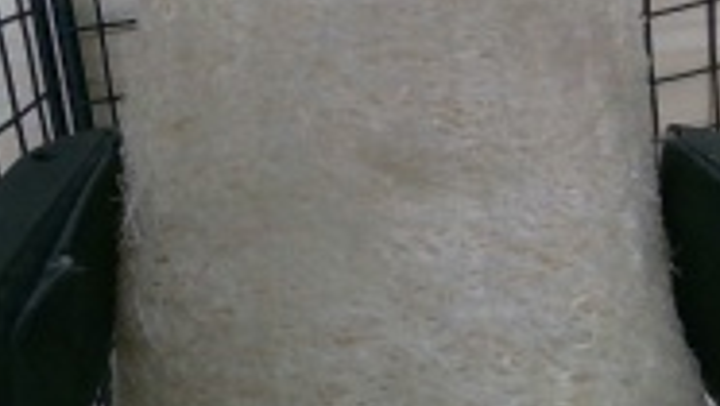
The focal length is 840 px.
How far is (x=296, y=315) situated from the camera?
78 millimetres

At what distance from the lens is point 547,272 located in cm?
7.9

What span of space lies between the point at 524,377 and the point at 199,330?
0.098ft

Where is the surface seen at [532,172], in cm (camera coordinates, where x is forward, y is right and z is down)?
(8.0, 1.6, -0.3)

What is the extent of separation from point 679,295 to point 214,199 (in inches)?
1.99

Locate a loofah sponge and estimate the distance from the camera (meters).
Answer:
(389, 230), 0.078 meters

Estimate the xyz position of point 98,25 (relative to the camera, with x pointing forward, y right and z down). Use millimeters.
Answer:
(145, -47, -32)

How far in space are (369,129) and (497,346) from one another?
0.023m

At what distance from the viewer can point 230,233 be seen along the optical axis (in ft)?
0.258

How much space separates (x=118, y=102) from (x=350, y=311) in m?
0.089

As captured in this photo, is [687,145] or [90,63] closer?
[687,145]

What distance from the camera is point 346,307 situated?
0.077 meters

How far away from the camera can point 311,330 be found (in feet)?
0.254

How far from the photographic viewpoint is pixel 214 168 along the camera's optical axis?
0.079 meters

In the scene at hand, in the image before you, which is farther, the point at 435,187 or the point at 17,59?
the point at 17,59

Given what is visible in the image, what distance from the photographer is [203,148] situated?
0.079 meters

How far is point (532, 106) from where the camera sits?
8.0cm
